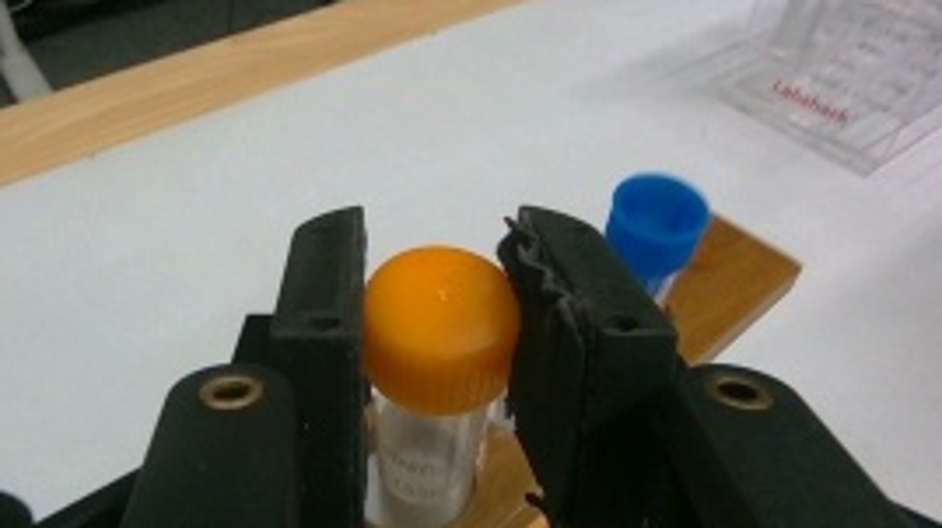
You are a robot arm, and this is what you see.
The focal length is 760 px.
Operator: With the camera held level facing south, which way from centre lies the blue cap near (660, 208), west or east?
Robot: West
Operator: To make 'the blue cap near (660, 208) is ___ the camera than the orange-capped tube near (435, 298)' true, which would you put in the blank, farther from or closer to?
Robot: Farther from
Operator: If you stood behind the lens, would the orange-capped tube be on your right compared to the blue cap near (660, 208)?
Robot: No
